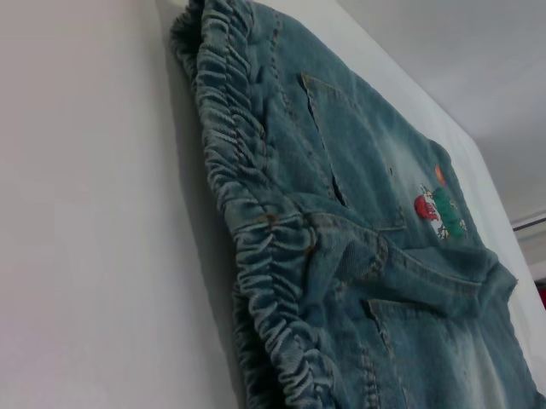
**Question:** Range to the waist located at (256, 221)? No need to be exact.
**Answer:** 23 centimeters

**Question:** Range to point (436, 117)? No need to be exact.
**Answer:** 79 centimeters

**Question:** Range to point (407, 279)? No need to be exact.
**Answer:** 34 centimeters

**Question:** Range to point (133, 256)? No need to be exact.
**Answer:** 22 centimeters

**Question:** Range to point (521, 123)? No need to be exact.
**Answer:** 87 centimeters

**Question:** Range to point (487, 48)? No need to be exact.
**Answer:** 69 centimeters

